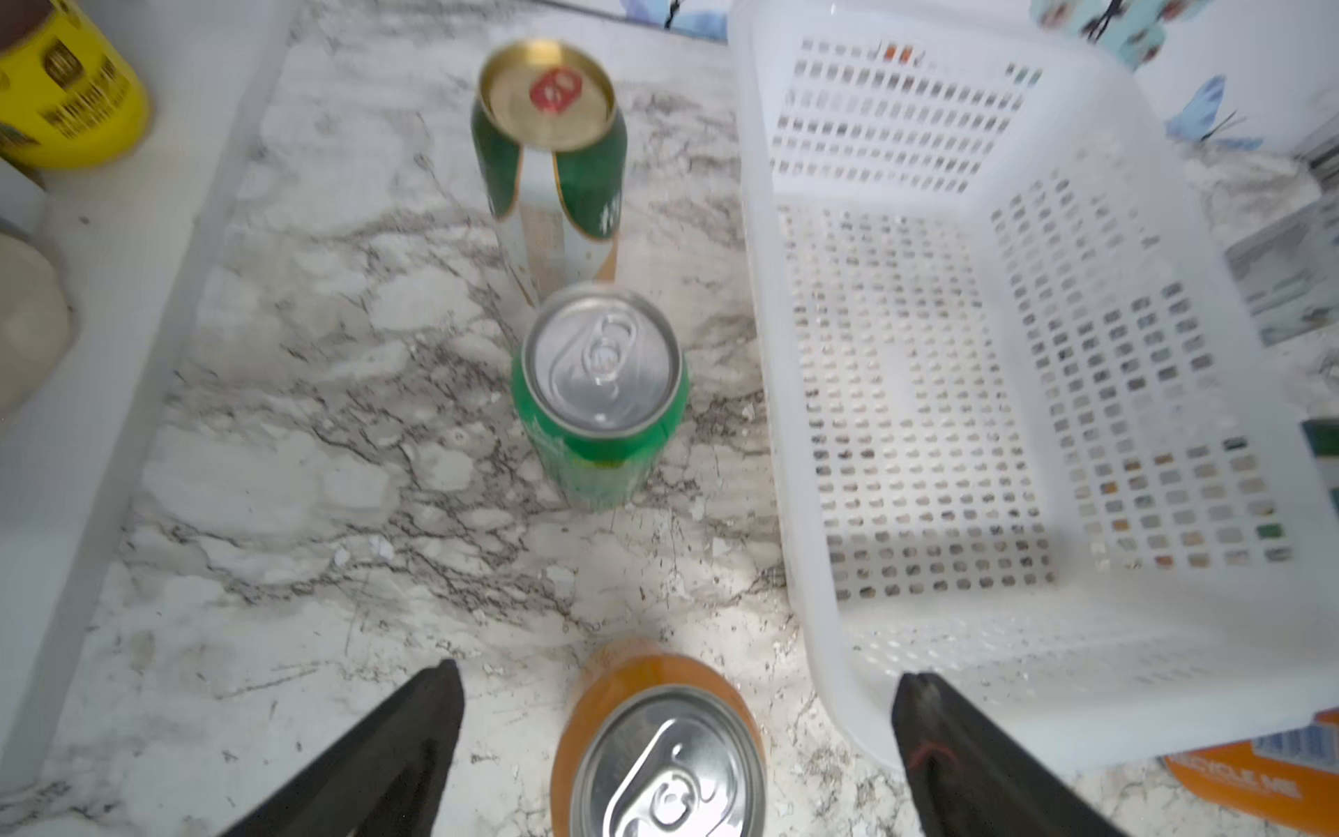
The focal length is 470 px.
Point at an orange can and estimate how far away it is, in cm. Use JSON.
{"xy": [657, 762], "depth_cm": 13.5}
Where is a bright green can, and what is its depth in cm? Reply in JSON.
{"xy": [597, 370], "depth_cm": 15.9}
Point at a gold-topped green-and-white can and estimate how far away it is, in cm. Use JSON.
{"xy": [546, 120], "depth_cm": 18.7}
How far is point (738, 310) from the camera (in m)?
0.311
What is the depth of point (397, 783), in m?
0.080
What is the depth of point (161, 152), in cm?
25.6
